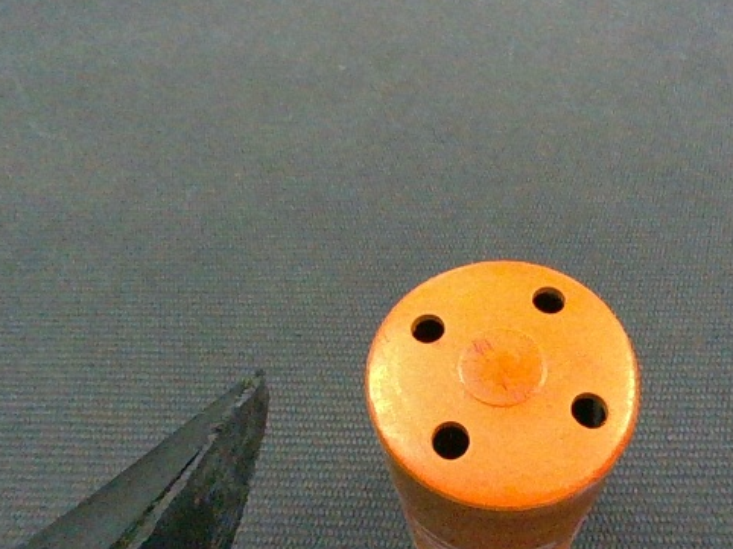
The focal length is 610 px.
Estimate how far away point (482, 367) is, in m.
0.100
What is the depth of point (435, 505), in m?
0.093
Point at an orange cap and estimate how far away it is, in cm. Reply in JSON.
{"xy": [505, 370], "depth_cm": 9.9}
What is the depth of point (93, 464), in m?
0.179
